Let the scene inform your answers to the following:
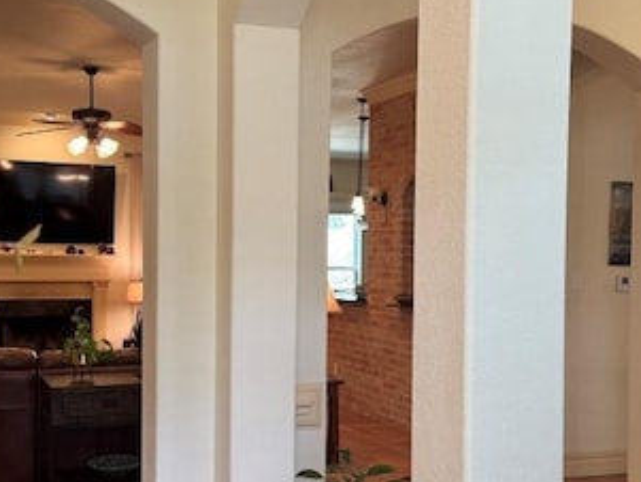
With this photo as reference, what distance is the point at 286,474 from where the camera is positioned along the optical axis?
11.8 feet

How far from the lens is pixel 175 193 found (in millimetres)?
3642

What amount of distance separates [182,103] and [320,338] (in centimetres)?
114

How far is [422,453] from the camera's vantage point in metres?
2.15

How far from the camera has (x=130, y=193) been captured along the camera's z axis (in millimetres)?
10799

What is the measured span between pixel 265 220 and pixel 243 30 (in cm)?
74

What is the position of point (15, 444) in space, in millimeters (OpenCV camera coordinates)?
(-1853, 1238, 5390)

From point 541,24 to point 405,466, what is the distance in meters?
4.93

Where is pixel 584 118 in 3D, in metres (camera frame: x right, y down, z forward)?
(1.80, -0.83, 6.25)

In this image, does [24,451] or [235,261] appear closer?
[235,261]

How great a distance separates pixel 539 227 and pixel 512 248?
88 millimetres

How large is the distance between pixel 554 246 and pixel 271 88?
1.76 m

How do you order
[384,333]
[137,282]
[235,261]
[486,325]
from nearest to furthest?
[486,325], [235,261], [384,333], [137,282]

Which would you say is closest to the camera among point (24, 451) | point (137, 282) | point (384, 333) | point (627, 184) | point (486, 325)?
point (486, 325)

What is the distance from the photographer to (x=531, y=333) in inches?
80.2

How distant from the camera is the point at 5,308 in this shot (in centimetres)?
1012

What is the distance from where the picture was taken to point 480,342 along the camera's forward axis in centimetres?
198

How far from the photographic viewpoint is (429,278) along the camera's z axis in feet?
7.02

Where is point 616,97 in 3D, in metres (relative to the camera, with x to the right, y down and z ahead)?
(2.03, -0.98, 6.29)

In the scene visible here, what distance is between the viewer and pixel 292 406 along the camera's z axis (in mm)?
3613

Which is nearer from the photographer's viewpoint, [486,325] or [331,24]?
[486,325]

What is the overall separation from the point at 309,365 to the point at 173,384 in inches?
23.5

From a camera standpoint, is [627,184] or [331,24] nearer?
[331,24]
